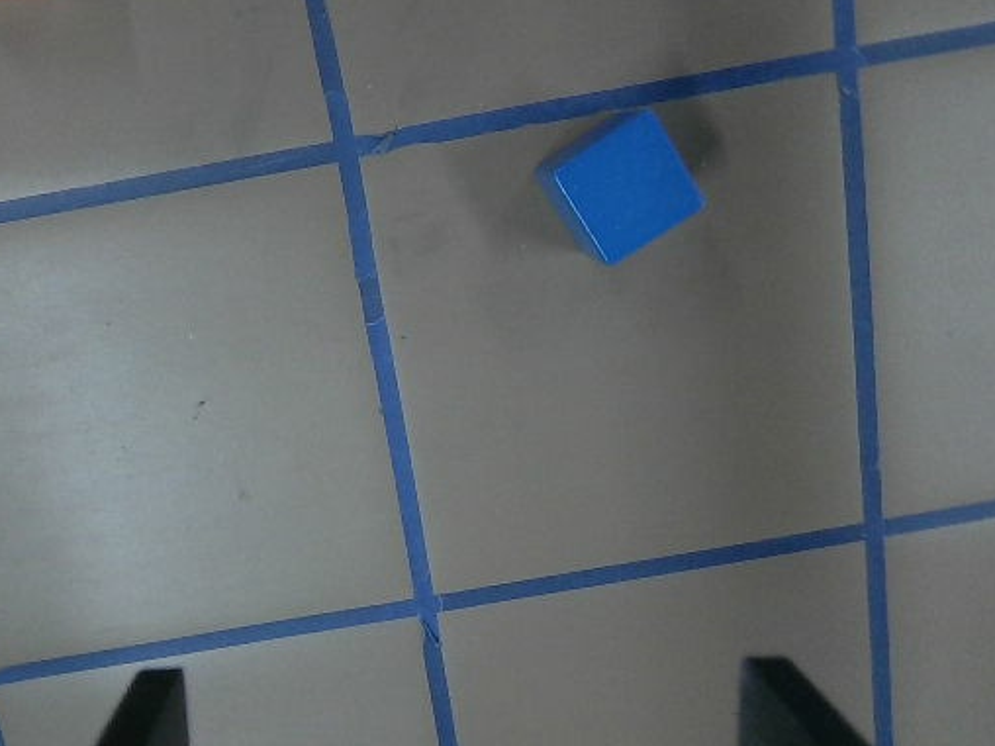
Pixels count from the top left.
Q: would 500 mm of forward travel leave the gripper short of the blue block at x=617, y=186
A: No.
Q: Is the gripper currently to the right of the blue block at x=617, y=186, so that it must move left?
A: No.
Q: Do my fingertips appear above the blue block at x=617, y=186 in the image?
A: No.
